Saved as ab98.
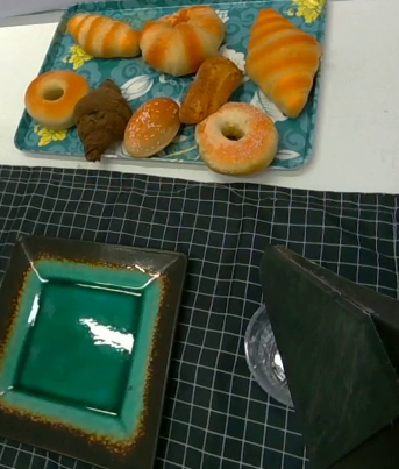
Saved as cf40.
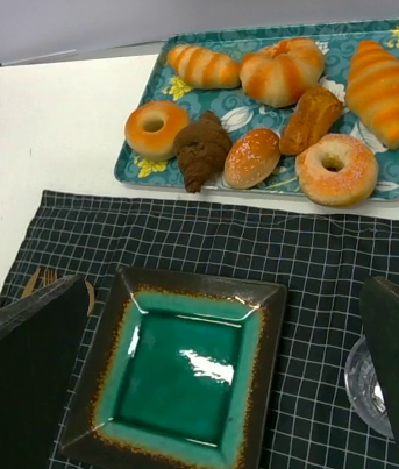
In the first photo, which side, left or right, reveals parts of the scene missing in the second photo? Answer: right
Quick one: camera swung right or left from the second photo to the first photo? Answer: right
